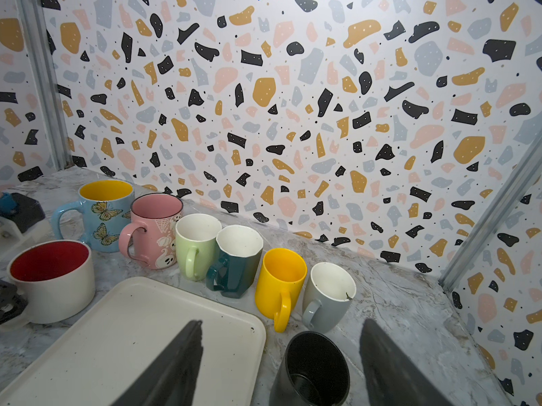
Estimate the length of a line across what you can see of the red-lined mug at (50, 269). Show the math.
Real span ≈ 11.1 cm
Opposite edges: (46, 242), (59, 321)
Span in the image = √((59 − 46)² + (321 − 242)²) = 80 px
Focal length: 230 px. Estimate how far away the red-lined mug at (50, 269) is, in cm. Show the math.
Depth = focal length × real span ÷ span in the image = 230 × 11.1 ÷ 80 = 31.9 cm
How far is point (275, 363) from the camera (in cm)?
35.7
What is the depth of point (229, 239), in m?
0.43
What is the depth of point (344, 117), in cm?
55.7
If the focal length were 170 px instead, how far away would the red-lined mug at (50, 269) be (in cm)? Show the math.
Depth = focal length × real span ÷ span in the image = 170 × 11.1 ÷ 80 = 23.6 cm
